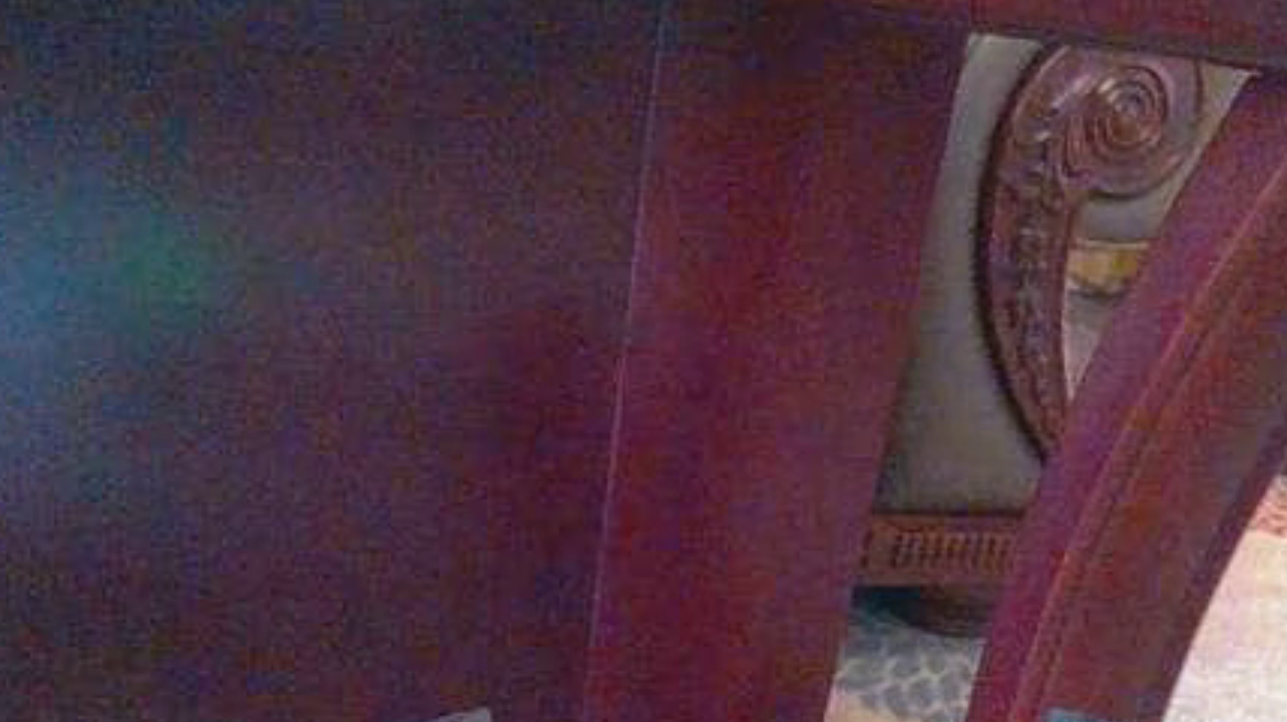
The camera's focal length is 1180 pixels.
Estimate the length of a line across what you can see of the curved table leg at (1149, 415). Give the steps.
Physical size ≈ 7.1 cm
Edges: (1087, 375), (1265, 489)
Size in pixels = sqrt((1265 - 1087)^2 + (489 - 375)^2) = 211 px
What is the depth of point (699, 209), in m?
0.682
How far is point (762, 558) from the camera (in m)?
0.779
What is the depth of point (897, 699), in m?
1.117
